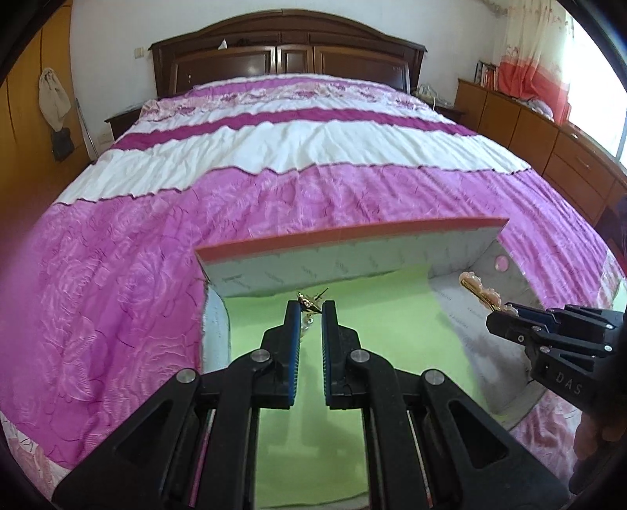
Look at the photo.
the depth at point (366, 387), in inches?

2.6

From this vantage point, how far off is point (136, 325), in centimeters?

17.4

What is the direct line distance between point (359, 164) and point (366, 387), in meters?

0.396

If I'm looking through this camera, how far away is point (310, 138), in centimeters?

48.7

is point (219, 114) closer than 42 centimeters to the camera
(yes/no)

No.

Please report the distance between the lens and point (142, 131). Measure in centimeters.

62.9

